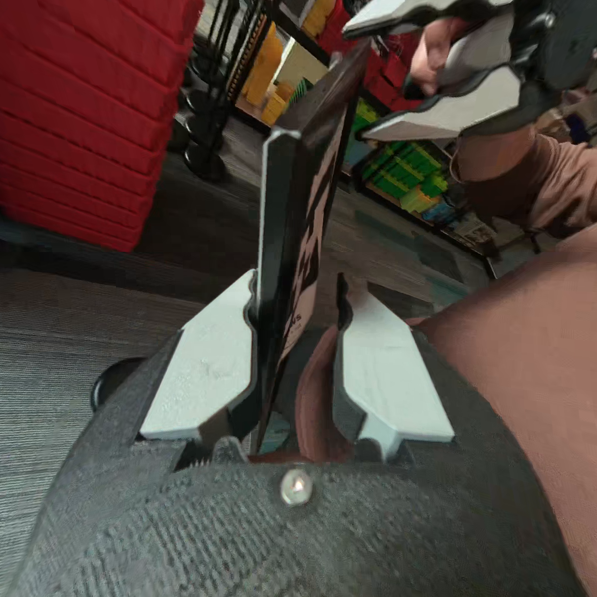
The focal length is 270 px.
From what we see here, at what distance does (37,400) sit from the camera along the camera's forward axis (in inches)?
32.22

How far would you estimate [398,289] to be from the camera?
2292mm

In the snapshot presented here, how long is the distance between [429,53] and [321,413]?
0.427 meters

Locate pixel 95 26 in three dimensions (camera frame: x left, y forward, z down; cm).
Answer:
(38.8, 51.6, -52.1)

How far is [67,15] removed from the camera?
1.651 ft

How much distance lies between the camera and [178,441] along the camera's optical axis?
6.1 centimetres

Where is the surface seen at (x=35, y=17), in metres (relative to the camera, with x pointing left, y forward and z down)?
(0.490, 0.504, -0.524)

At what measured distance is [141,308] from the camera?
1.085 metres

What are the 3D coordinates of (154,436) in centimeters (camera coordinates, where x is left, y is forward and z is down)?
(3.3, 6.2, 3.2)

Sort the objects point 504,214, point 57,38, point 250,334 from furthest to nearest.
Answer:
point 57,38
point 504,214
point 250,334

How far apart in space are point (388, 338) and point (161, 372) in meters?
0.071

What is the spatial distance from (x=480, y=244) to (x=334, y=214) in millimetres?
2827

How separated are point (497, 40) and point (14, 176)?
118.2cm

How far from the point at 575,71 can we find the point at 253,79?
2.190 meters

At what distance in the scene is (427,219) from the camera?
3.026m

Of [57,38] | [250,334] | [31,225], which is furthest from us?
[31,225]

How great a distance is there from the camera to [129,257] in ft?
3.738

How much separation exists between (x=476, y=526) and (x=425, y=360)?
4.2 cm

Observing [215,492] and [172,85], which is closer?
[215,492]

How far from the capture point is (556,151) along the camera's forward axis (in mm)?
312

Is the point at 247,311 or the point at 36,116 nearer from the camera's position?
the point at 247,311

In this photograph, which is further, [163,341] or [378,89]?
[378,89]

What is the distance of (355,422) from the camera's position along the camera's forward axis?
70 mm
